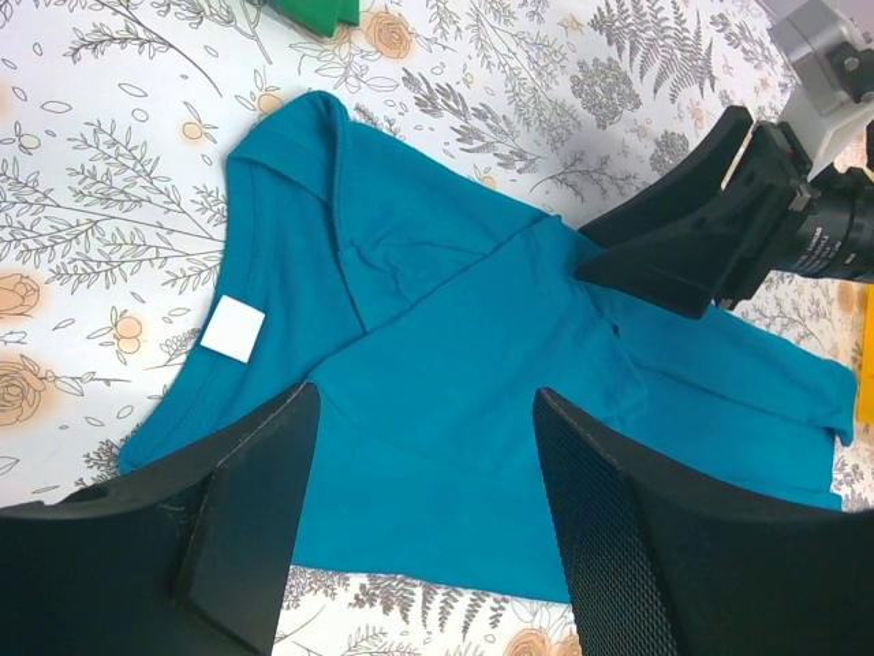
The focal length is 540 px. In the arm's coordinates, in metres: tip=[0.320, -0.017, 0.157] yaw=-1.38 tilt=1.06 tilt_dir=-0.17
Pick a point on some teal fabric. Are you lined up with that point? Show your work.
Teal fabric: pixel (417, 293)
Spot straight below the gripper: (281, 387)
Error right in the image: about 0.076 m
Error up in the image: about 0.052 m
Image right, in the arm's axes = (cos(yaw), sin(yaw)) = (cos(-1.38), sin(-1.38)) = (0.190, -0.982)
Image up, in the arm's axes = (-sin(yaw), cos(yaw)) = (0.982, 0.190)
Move = error right * image right + error up * image up = 0.076 * (0.190, -0.982) + 0.052 * (0.982, 0.190) = (0.066, -0.065) m
Target = tip + move = (0.320, -0.017) + (0.066, -0.065) = (0.386, -0.082) m
Distance to move = sqrt(0.066^2 + (-0.065)^2) = 0.093 m
Lined up (within 0.02 m)? 0.093 >= 0.02, so no
